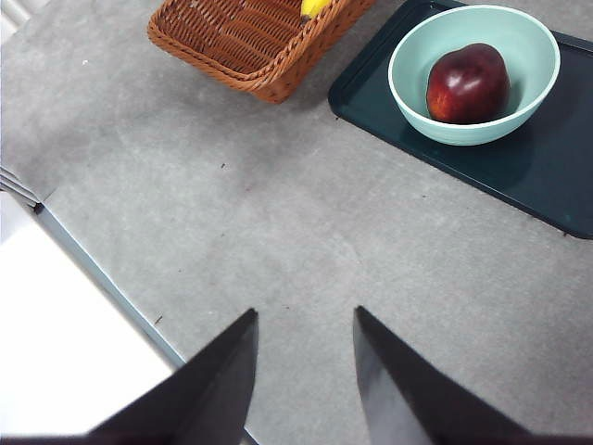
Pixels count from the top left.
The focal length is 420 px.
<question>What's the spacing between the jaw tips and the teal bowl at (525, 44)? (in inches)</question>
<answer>12.4 inches in a straight line.</answer>
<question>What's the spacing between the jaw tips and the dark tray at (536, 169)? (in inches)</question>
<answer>10.9 inches in a straight line.</answer>
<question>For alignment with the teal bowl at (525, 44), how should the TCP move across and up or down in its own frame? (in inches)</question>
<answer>You'd move 6.8 inches to the right and 3.3 inches up.</answer>
